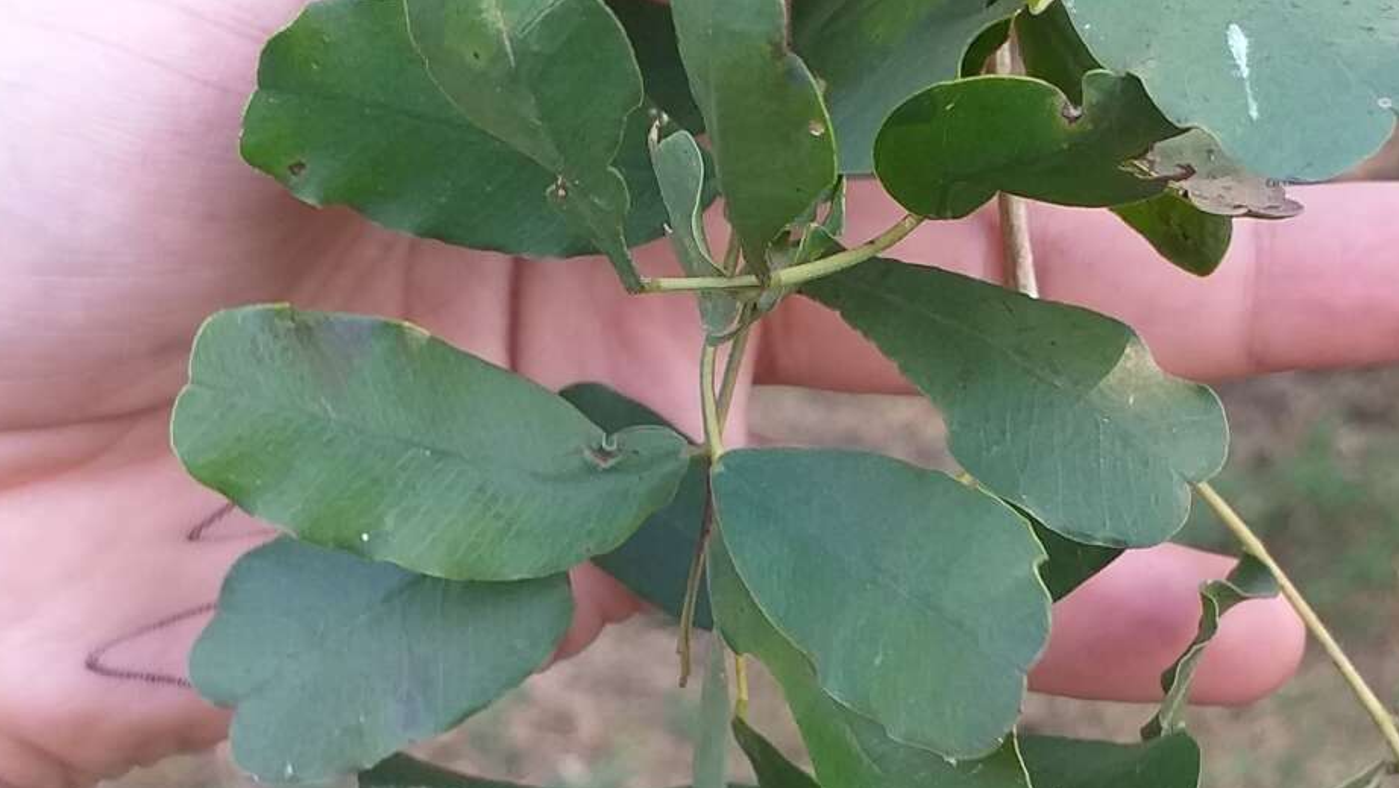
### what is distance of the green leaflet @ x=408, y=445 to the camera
about 260mm

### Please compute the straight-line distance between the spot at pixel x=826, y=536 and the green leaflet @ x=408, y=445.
about 41mm

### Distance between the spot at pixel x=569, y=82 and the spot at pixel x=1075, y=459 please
about 57mm

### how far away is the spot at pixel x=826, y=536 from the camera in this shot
about 254mm

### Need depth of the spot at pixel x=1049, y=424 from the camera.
about 248mm

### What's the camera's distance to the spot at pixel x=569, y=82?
about 243mm

